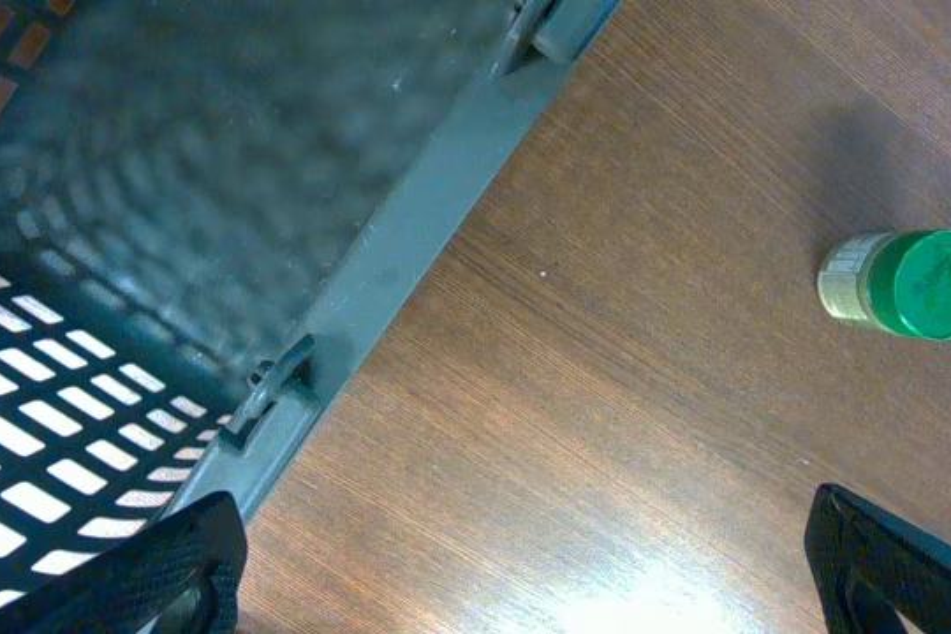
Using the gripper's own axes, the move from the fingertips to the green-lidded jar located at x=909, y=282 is 8.9 inches to the right, 2.3 inches down and 9.5 inches forward.
